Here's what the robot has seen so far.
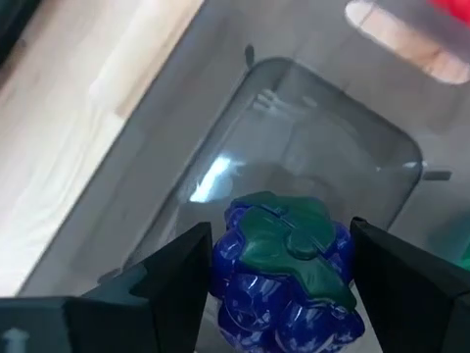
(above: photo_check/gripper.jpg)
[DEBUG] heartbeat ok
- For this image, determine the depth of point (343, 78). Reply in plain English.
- Somewhere near 18.6 cm.
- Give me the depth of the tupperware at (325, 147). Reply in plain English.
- Maybe 18.5 cm.
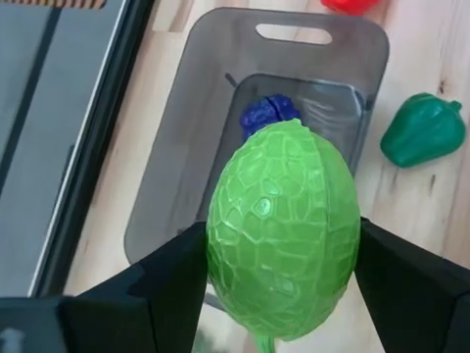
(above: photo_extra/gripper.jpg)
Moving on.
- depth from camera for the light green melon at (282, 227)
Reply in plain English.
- It's 8.0 cm away.
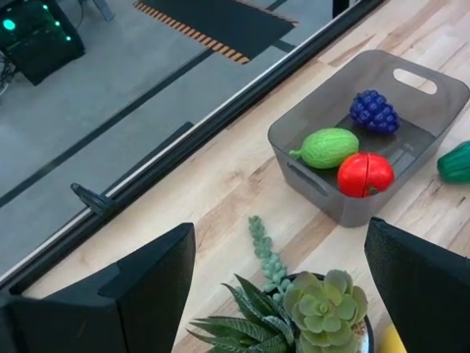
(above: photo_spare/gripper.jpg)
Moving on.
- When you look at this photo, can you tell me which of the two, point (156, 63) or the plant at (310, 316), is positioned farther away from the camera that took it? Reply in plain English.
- Point (156, 63), it's more distant.
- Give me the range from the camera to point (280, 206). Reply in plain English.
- Roughly 39.1 cm from the viewpoint.
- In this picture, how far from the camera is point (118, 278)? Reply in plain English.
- Estimated at 6.8 cm.
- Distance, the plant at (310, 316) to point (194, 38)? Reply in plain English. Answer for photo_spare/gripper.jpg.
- 234.1 cm
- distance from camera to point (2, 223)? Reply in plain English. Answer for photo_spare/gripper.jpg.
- Roughly 168.2 cm.
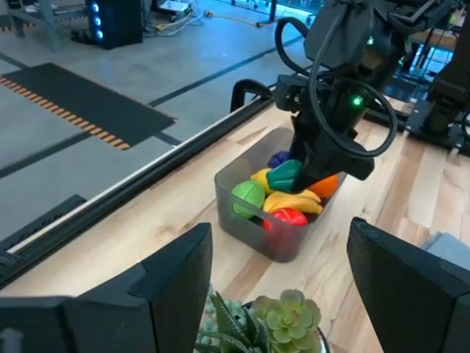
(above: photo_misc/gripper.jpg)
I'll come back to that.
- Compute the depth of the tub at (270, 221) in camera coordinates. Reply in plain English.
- About 37.3 cm.
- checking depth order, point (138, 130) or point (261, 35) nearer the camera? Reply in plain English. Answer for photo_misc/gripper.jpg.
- That would be point (138, 130).
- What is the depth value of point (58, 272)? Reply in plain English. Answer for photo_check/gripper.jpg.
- Approximately 19.1 cm.
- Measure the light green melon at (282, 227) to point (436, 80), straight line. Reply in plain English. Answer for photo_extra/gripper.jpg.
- It comes to 23.9 cm.
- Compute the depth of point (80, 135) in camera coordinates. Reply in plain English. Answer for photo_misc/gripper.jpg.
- It's roughly 210.8 cm from the lens.
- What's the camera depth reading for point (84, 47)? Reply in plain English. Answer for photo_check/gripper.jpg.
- 19.3 cm from the camera.
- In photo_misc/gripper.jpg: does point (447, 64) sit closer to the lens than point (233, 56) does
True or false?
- true
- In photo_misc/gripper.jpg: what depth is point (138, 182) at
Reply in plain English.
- The depth is 49.7 cm.
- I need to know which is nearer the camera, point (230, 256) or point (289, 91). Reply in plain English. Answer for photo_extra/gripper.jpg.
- point (230, 256)
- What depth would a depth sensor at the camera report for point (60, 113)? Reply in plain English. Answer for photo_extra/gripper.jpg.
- About 158.2 cm from the camera.
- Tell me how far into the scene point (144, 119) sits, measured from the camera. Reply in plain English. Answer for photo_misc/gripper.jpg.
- The depth is 233.3 cm.
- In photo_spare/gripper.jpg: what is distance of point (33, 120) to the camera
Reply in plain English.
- Around 216.0 cm.
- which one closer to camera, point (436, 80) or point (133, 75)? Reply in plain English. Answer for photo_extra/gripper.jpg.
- Point (436, 80) is in front.
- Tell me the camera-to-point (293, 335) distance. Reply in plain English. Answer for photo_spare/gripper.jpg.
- It's about 23.5 cm away.
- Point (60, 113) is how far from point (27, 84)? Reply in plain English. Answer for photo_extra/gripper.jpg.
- I'd say 31.5 cm.
